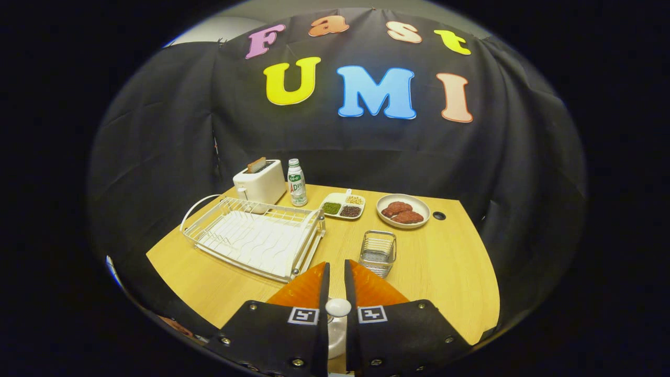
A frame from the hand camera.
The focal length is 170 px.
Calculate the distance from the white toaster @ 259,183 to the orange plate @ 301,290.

Straight-line distance, the white toaster @ 259,183 to the orange plate @ 301,290: 52.4 cm.

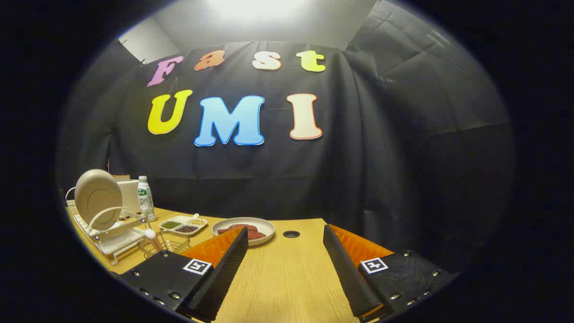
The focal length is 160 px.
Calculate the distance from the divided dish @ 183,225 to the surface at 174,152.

Straight-line distance, the divided dish @ 183,225 to the surface at 174,152: 45.2 cm.

